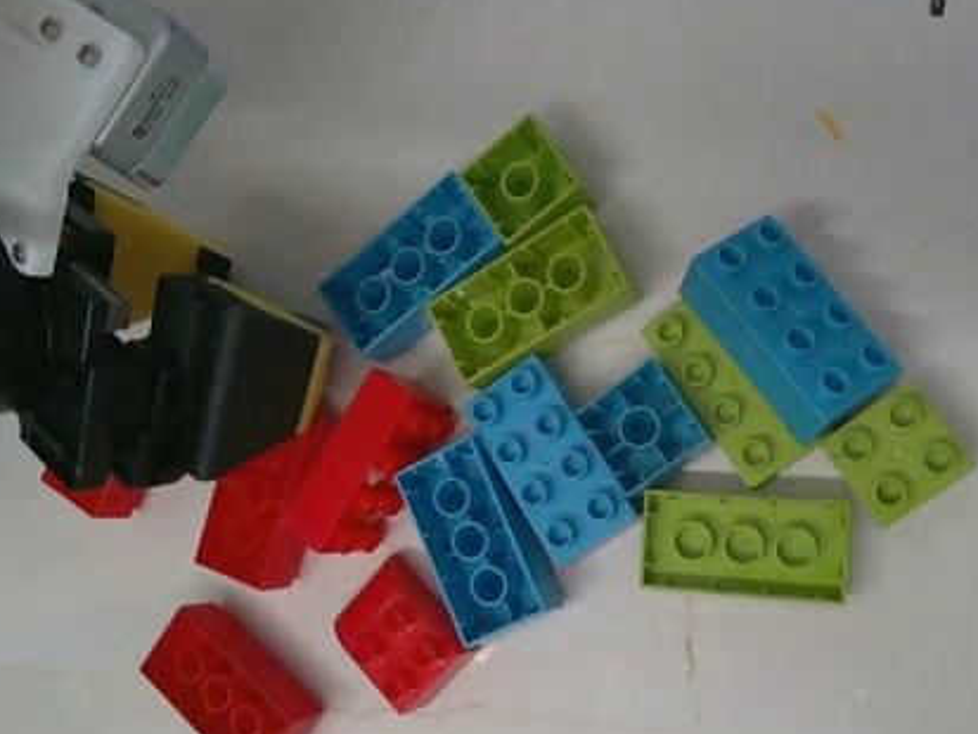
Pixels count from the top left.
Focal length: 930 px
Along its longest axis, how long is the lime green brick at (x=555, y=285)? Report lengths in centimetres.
6.3 centimeters
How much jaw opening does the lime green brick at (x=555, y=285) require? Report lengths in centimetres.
3.6 centimeters
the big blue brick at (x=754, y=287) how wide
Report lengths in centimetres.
3.5 centimeters
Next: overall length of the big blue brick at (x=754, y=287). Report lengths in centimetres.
6.3 centimeters
